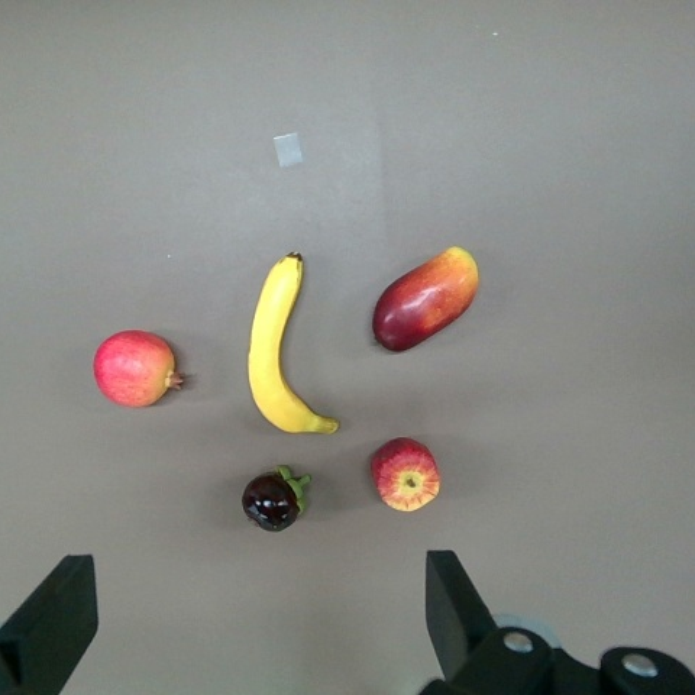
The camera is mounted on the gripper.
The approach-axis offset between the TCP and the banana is 0.406 m.
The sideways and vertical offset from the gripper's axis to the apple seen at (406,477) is 0.112 m to the right and 0.089 m down.
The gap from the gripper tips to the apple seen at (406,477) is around 0.395 m.
